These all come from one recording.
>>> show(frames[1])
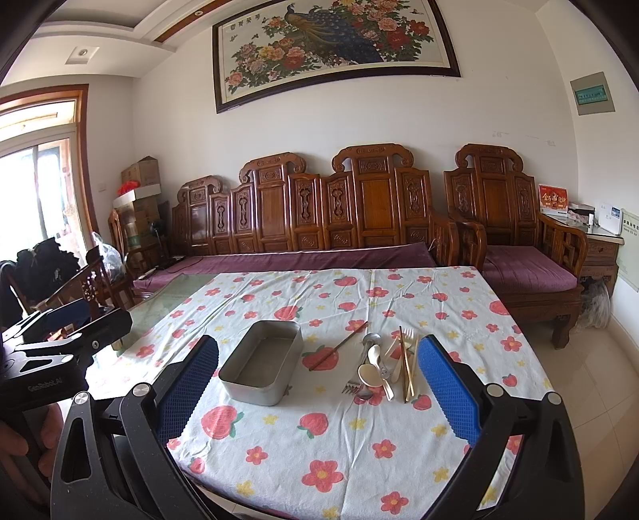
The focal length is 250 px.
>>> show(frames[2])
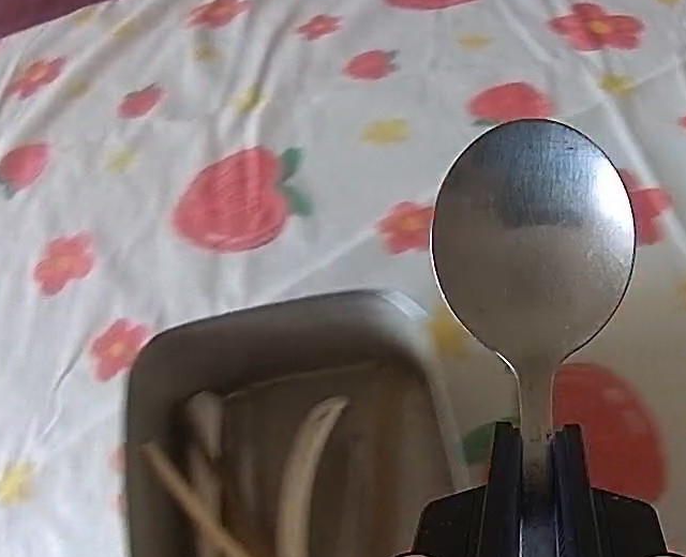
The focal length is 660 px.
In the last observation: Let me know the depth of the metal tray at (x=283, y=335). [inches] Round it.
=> Close to 11 in.
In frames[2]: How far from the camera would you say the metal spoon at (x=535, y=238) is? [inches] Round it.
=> Approximately 5 in.
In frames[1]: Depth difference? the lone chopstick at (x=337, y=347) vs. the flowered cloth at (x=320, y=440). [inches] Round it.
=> It's 8 in farther away.
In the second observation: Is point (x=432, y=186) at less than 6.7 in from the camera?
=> No
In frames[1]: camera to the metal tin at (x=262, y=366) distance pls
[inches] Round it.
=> It's roughly 20 in from the lens.
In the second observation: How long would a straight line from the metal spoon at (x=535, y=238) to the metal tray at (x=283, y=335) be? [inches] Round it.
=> They're about 6 in apart.
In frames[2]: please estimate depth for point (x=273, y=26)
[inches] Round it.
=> It's 19 in away.
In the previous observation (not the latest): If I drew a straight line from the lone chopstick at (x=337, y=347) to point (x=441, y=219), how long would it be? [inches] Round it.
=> 35 in or so.
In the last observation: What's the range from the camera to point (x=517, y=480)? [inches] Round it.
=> It's roughly 4 in from the lens.
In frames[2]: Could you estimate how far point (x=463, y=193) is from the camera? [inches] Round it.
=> That's 5 in.
